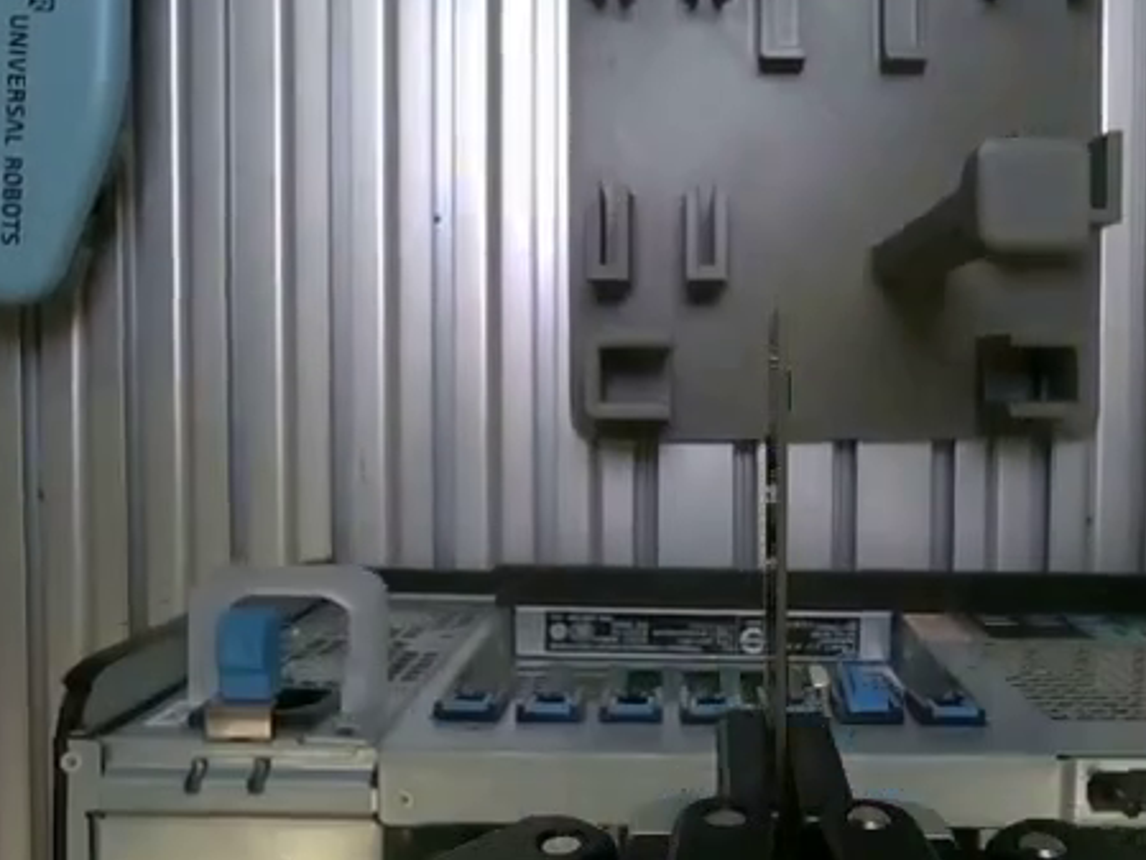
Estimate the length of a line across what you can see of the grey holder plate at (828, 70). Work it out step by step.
Actual size ≈ 19.8 cm
Opposite edges: (573, 154), (1116, 154)
Apparent size = 1116 − 573 = 543 px
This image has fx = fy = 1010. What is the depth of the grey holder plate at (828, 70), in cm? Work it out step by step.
Distance from the camera = focal length × actual size / apparent size = 1010 × 19.8 / 543 = 36.8 cm
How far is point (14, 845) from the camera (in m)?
0.391
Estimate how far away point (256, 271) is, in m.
0.387
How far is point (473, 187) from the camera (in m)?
0.390
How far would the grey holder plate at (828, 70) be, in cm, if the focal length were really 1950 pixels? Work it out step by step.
Distance from the camera = focal length × actual size / apparent size = 1950 × 19.8 / 543 = 71.1 cm
